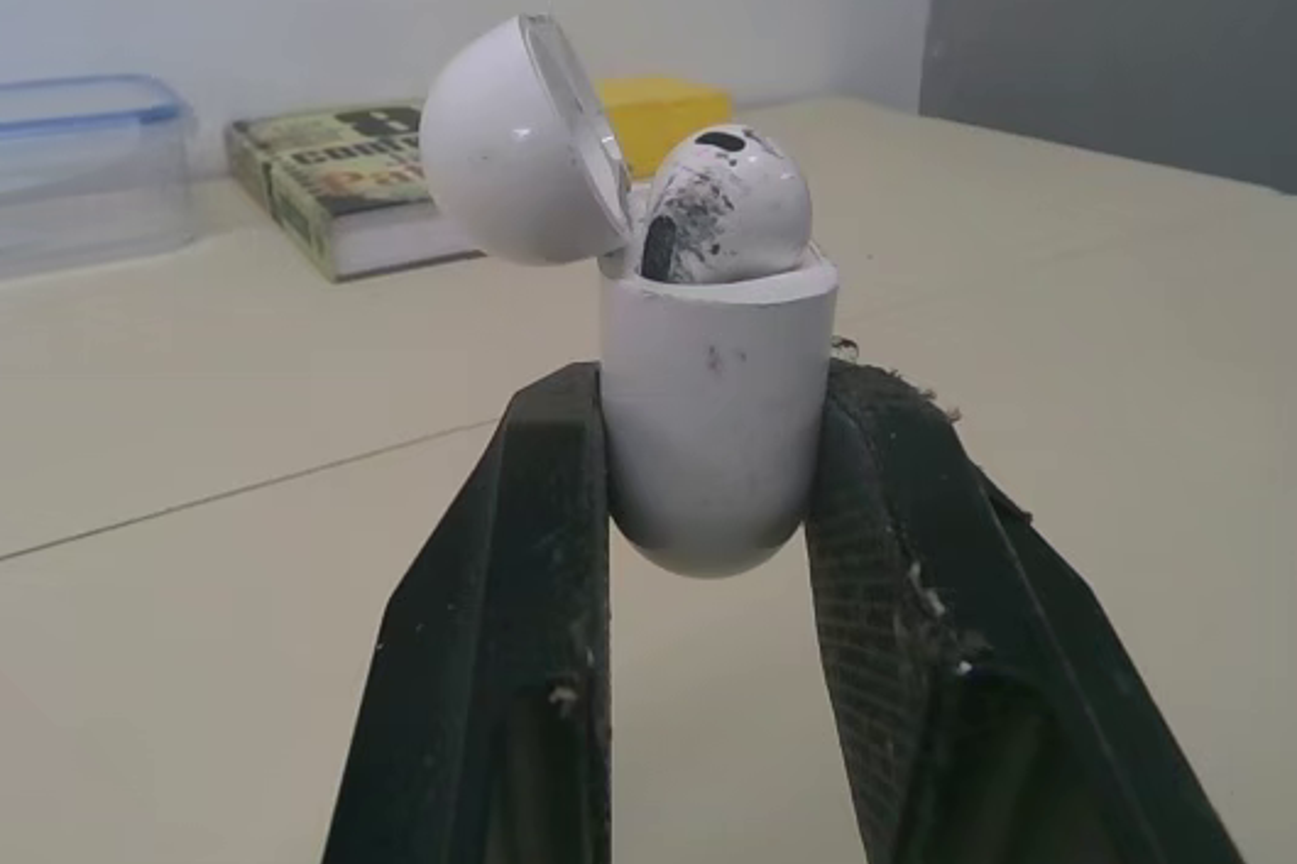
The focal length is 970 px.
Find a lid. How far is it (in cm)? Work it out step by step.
Location: (522, 165)
Edge pixels: (472, 43), (563, 260)
Size in pixels = sqrt((563 - 472)^2 + (260 - 43)^2) = 235 px
Actual size ≈ 1.8 cm
Distance from the camera = focal length * actual size / size in pixels = 970 * 1.8 / 235 = 7.4 cm
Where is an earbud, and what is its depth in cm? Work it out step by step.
Location: (730, 214)
Edge pixels: (649, 204), (811, 204)
Size in pixels = 811 - 649 = 162 px
Actual size ≈ 1.3 cm
Distance from the camera = focal length * actual size / size in pixels = 970 * 1.3 / 162 = 7.8 cm
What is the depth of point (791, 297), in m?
0.075
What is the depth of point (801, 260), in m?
0.081
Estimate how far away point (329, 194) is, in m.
0.459
